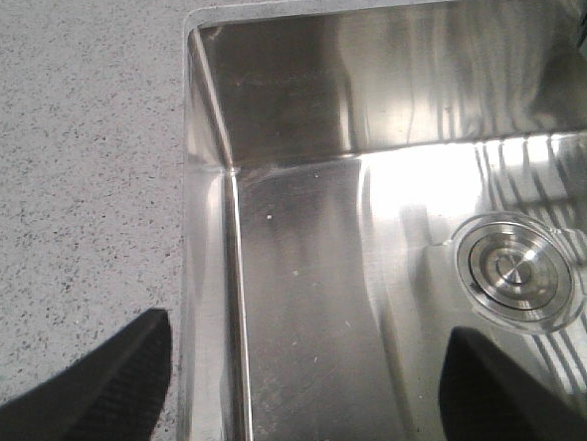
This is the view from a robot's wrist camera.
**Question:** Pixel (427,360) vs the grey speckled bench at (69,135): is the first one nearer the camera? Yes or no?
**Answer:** no

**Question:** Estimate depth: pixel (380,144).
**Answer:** roughly 574 millimetres

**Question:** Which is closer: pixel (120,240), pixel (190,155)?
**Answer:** pixel (120,240)

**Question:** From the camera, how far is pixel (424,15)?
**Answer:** roughly 430 millimetres

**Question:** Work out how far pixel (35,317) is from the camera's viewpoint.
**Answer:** roughly 264 millimetres

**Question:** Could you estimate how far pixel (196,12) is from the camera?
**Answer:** roughly 400 millimetres

